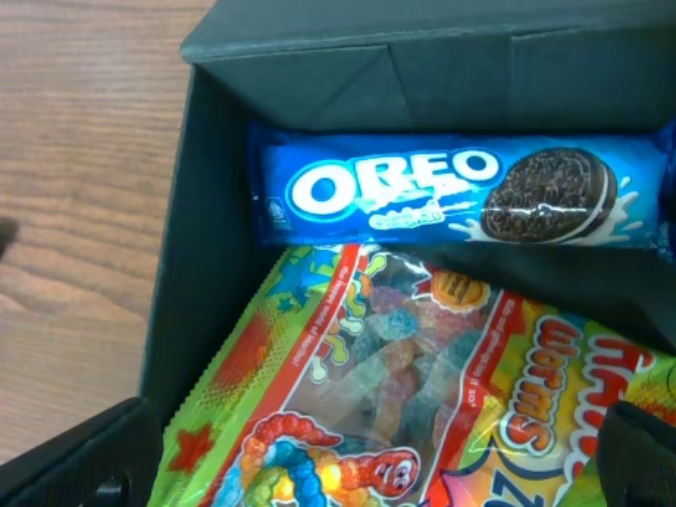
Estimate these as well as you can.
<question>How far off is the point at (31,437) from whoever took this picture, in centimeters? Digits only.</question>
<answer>27.4</answer>
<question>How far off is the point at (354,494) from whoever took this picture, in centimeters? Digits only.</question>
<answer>15.2</answer>
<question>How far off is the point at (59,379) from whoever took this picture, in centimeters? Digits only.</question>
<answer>27.5</answer>
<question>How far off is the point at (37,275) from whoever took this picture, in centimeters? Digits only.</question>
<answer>29.5</answer>
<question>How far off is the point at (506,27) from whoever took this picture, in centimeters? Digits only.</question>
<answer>14.6</answer>
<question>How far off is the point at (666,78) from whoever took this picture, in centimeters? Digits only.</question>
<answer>15.3</answer>
